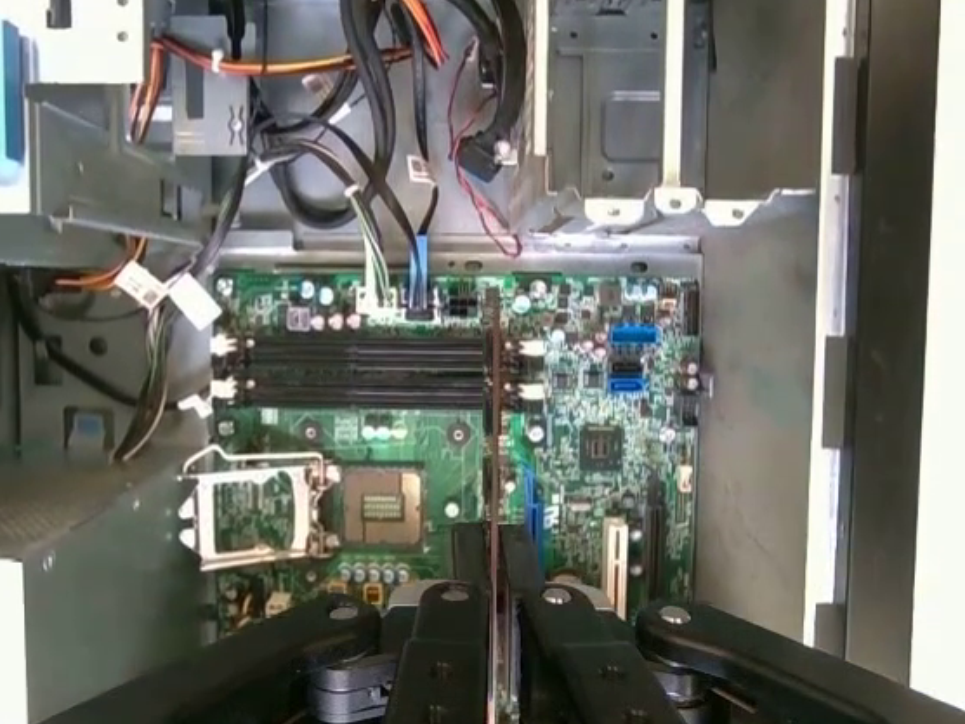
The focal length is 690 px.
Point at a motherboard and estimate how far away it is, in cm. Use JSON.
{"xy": [377, 388], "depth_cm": 34.1}
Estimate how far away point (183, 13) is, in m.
0.297
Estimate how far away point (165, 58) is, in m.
0.304
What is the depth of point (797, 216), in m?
0.250
